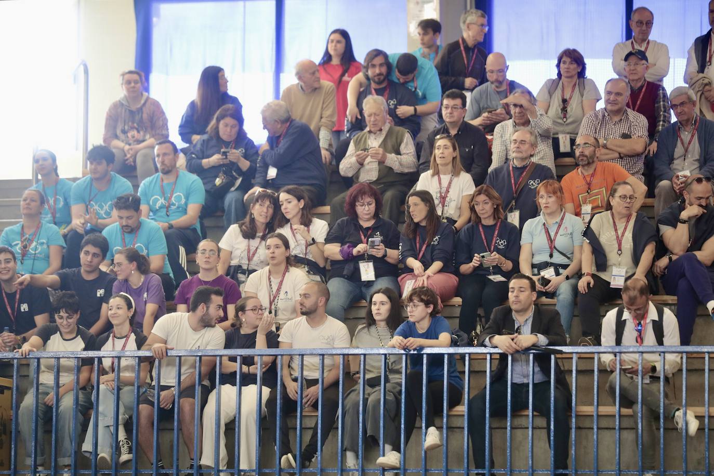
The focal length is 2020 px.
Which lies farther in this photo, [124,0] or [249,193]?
[124,0]

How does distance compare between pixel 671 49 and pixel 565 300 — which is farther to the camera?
pixel 671 49

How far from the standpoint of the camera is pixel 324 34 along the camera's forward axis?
24812 millimetres

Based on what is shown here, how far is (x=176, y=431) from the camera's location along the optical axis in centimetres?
1086

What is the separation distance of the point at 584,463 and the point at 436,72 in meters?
7.75

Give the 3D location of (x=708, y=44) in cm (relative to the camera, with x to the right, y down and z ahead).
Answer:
(329, -181, 1887)

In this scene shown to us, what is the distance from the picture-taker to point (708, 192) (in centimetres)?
1427

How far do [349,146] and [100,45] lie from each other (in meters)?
8.94

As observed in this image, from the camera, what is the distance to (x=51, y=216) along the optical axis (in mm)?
17672

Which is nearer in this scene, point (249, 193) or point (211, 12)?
point (249, 193)

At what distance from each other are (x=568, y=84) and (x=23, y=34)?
9.17 metres

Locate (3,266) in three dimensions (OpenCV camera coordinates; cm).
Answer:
(-265, 22, 1513)

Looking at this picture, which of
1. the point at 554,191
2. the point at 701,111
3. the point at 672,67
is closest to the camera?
the point at 554,191

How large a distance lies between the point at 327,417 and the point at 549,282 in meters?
2.70

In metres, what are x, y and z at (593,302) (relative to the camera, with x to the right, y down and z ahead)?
(1.57, 0.43, 13.46)

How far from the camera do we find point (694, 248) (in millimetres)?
14266

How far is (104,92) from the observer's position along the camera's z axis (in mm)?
24984

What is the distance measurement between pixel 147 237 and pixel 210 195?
172 cm

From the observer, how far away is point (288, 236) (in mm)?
15359

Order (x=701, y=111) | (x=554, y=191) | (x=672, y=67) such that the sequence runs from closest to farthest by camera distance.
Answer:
(x=554, y=191) < (x=701, y=111) < (x=672, y=67)

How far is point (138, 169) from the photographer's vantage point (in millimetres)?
18734

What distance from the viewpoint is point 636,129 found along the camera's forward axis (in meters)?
16.8

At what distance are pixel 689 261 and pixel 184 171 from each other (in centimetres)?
549
